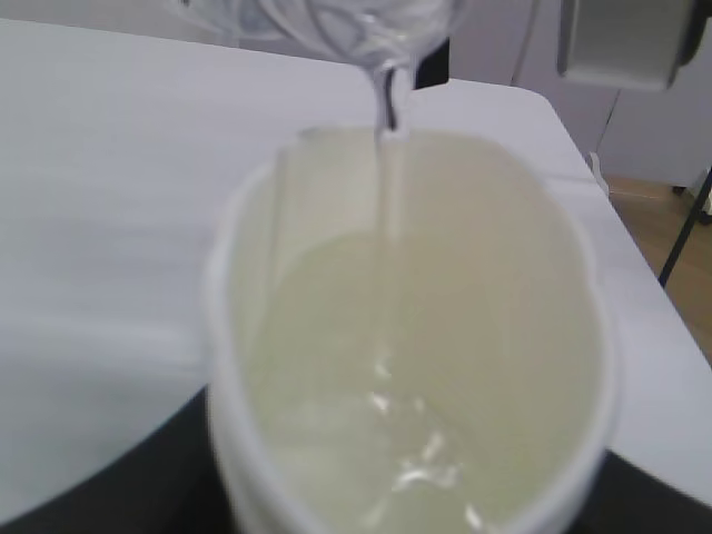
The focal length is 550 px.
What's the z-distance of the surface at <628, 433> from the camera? approximately 18.2 cm
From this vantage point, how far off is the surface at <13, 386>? approximately 17.1 cm
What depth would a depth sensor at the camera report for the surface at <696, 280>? approximately 135.0 cm
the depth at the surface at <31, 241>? approximately 23.2 cm
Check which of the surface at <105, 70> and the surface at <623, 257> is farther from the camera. the surface at <105, 70>
